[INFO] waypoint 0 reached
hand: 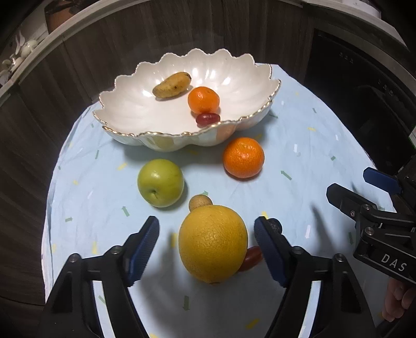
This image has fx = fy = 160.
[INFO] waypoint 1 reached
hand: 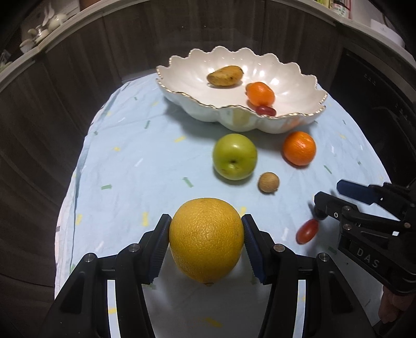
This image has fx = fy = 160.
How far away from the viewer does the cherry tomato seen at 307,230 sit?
Roughly 12.6 cm.
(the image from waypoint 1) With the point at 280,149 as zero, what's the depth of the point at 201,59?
Around 8.1 cm deeper.
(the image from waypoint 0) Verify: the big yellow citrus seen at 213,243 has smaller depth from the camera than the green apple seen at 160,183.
Yes.
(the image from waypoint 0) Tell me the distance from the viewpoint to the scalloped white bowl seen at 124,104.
Roughly 23.7 cm from the viewpoint.
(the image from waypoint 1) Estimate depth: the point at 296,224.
Looks like 14.2 cm.
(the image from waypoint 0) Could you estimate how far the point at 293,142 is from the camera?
Its depth is about 19.6 cm.
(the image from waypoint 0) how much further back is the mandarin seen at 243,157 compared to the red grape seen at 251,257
My estimate is 3.4 cm.
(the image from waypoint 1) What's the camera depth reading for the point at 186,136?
Estimated at 20.9 cm.
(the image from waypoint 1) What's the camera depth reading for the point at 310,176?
The depth is 17.2 cm.
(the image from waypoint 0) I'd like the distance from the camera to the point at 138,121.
Estimated at 23.5 cm.
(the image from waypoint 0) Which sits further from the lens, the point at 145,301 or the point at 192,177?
That's the point at 192,177.
